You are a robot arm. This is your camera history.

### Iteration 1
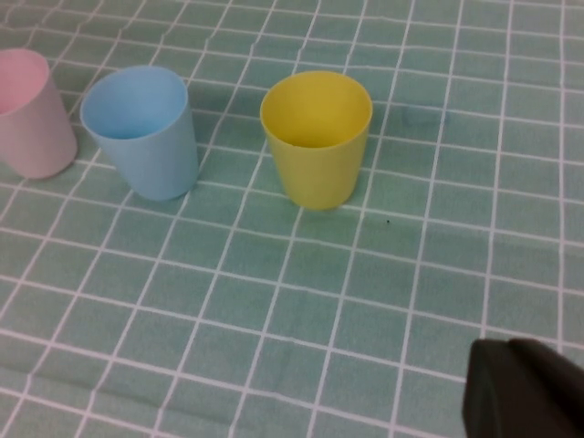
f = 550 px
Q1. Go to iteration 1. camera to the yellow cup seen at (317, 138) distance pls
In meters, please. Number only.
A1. 0.45


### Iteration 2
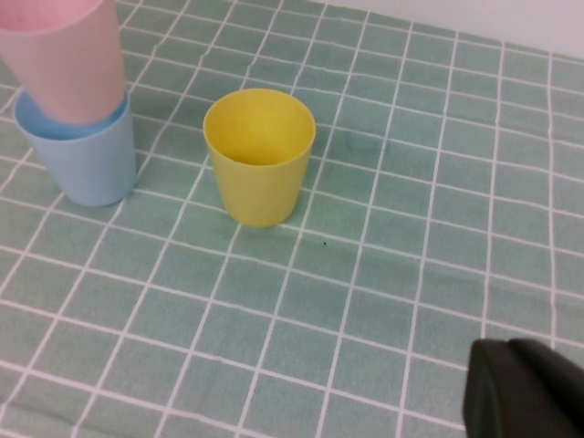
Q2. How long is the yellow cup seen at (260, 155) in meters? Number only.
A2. 0.10

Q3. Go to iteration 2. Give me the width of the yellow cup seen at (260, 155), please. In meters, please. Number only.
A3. 0.07

